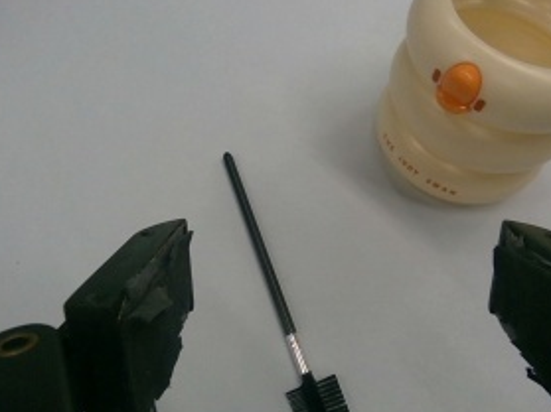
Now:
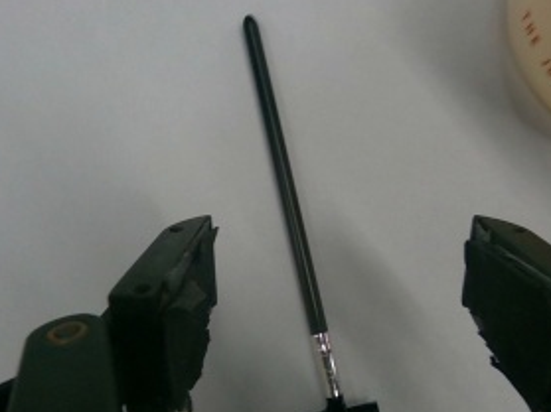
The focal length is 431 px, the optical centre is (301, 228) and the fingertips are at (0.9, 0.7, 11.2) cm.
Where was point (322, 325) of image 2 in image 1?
[291, 326]
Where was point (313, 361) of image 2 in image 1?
[289, 354]
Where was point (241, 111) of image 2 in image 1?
[227, 208]
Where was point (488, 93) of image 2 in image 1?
[376, 180]
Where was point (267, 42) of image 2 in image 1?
[239, 167]
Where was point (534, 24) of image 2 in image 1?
[389, 140]
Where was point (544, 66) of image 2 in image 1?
[399, 160]
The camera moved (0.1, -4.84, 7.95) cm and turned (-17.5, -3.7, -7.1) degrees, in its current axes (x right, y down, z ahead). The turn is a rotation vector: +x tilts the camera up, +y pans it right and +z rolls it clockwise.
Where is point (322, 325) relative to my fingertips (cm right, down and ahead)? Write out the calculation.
Match in image 1: (291, 326)
Lens distortion: small
With the camera's turn undone = (291, 326) rotated by (17.5, 3.7, 7.1) degrees = (315, 193)
Shift in y = 193 − 325 = -132 px
Pixels from centre = 193 − 228 = -35 px
Depth = (focal length × move down − pixels from centre × move ahead) ÷ shift = (431 × (-4.84) − (-35) × 7.95) ÷ (-132) = (-2086.04 − (-278.25)) ÷ (-132) = -1807.79 ÷ (-132) = 13.7 cm
Right of the camera = (x − centre x) × depth ÷ focal length = (322 − 301) × 13.7 ÷ 431 = 0.7 cm
Down from the camera = (y − centre y) × depth ÷ focal length = (325 − 228) × 13.7 ÷ 431 = 3.1 cm
Offset = (right, down, depth) − fingertips = (0.7, 3.1, 13.7) − (0.9, 0.7, 11.2) = (-0.2, 2.4, 2.5) cm
Between the fingers? no
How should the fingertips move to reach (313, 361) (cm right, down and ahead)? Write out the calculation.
Match in image 1: (289, 354)
Lens distortion: small
With the camera's turn undone = (289, 354) rotated by (17.5, 3.7, 7.1) degrees = (310, 219)
Shift in y = 219 − 361 = -142 px
Pixels from centre = 219 − 228 = -9 px
Depth = (focal length × move down − pixels from centre × move ahead) ÷ shift = (431 × (-4.84) − (-9) × 7.95) ÷ (-142) = (-2086.04 − (-71.55)) ÷ (-142) = -2014.49 ÷ (-142) = 14.2 cm
Right of the camera = (x − centre x) × depth ÷ focal length = (313 − 301) × 14.2 ÷ 431 = 0.4 cm
Down from the camera = (y − centre y) × depth ÷ focal length = (361 − 228) × 14.2 ÷ 431 = 4.4 cm
Offset = (right, down, depth) − fingertips = (0.4, 4.4, 14.2) − (0.9, 0.7, 11.2) = (-0.5, 3.7, 3.0) cm
Between the fingers? no
